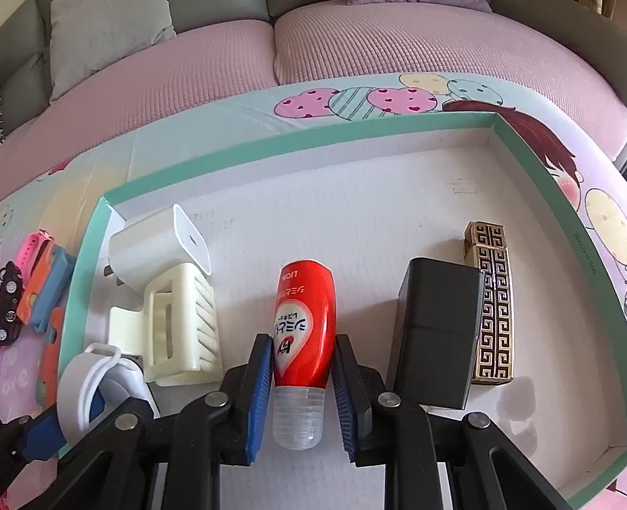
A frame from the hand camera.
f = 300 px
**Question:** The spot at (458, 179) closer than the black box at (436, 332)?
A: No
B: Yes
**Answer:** A: No

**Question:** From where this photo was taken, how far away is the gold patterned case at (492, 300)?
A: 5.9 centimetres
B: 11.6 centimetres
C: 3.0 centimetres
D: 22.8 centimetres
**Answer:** B: 11.6 centimetres

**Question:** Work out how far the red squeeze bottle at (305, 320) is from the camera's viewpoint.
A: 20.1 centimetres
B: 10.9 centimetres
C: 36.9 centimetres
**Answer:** B: 10.9 centimetres

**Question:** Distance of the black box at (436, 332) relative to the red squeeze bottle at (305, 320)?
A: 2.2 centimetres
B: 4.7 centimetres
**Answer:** B: 4.7 centimetres

